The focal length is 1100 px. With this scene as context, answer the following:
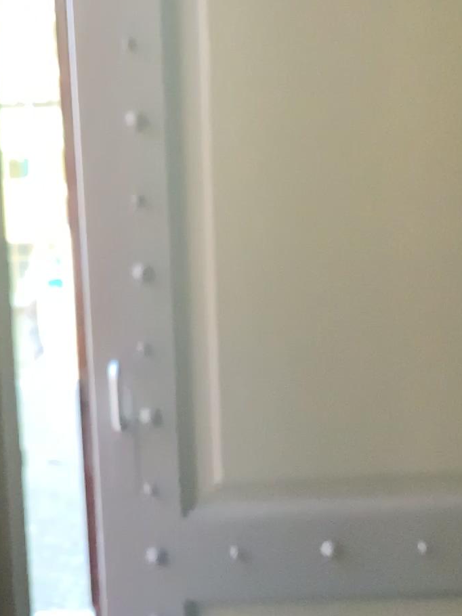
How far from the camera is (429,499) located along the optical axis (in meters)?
2.34

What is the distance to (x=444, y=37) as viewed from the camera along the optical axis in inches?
88.4

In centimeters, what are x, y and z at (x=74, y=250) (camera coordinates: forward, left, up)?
(225, 32, 12)

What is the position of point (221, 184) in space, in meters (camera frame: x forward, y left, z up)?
(2.27, 0.02, 0.25)

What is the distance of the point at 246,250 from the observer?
2.28 meters

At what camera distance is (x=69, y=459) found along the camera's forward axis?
2.33m

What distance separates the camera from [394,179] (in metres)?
2.27

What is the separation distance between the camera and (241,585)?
2.34 metres

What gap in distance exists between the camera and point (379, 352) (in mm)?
2311

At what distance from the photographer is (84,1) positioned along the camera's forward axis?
7.24ft

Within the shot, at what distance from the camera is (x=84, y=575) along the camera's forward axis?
7.73 feet

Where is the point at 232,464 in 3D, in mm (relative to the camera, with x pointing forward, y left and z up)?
(2323, -2, -332)
